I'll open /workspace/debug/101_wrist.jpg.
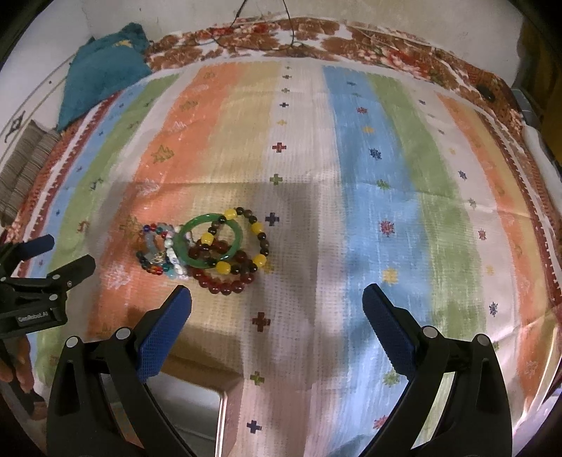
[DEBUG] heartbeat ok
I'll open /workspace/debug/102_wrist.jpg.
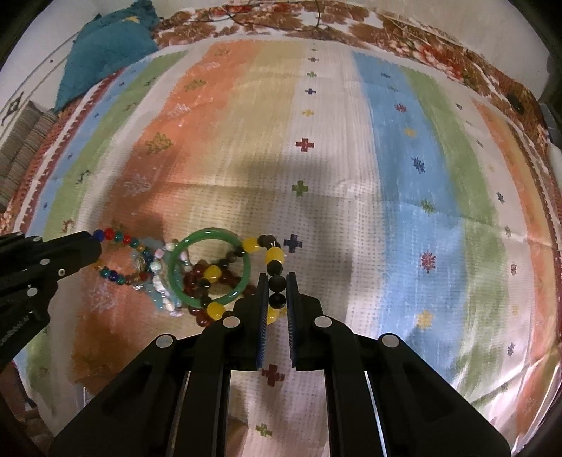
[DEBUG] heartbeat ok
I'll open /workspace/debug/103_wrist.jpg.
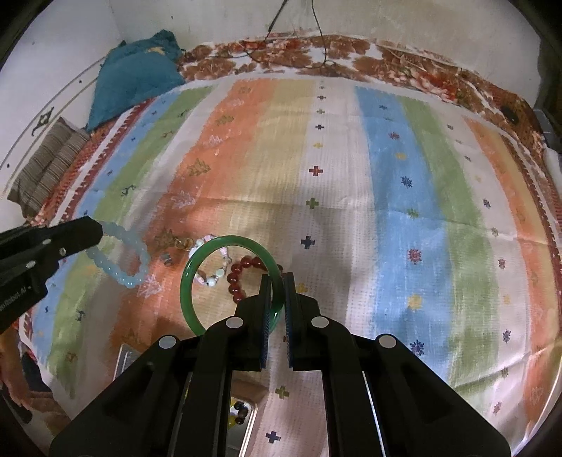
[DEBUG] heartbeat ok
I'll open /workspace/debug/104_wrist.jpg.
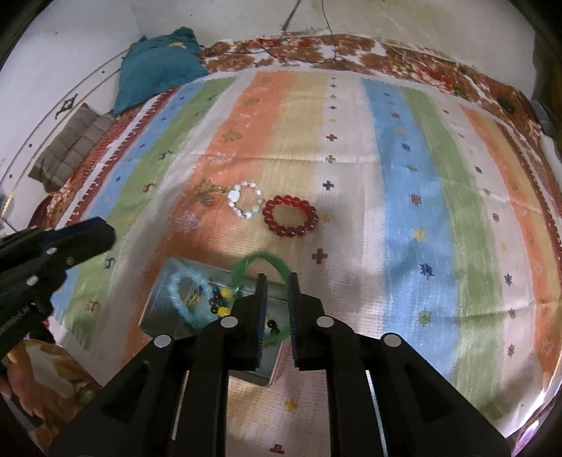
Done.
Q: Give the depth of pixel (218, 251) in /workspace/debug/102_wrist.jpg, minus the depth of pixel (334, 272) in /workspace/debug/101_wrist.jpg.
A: -2.8 centimetres
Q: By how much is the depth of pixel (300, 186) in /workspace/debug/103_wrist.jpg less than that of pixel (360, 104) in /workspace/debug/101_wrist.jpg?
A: 4.7 centimetres
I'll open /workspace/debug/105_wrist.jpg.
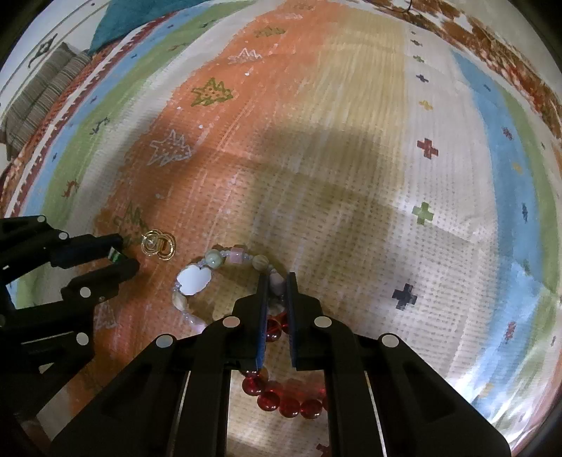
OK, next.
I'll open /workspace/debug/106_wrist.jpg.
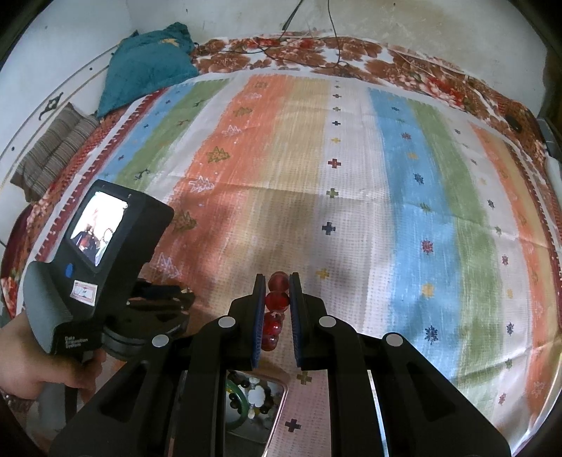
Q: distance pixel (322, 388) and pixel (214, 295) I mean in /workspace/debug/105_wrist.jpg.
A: around 8.4 centimetres
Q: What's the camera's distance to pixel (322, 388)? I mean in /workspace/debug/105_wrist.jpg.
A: around 9.8 centimetres
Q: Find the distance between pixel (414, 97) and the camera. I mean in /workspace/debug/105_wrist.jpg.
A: around 14.6 centimetres
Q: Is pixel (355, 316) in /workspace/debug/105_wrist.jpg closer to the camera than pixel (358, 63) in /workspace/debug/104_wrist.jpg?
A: yes
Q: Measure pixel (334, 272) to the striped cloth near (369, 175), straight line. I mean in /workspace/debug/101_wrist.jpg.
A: around 14.1 centimetres
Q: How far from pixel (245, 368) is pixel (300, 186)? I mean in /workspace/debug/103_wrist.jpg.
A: around 25.4 centimetres
